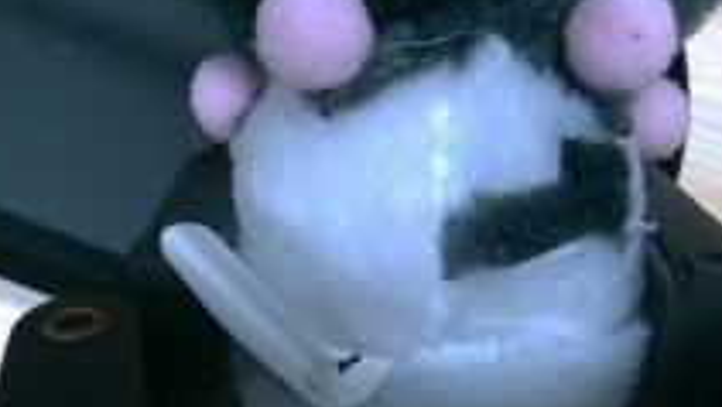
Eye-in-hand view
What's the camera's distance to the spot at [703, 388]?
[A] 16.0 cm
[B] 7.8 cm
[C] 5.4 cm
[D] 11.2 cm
B
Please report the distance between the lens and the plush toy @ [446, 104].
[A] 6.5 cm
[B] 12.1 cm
A
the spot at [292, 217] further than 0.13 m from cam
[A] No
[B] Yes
A
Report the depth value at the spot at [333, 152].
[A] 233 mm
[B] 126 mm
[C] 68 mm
C
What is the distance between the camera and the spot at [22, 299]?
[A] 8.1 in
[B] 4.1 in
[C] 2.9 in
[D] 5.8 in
A
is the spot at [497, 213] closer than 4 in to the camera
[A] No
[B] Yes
B
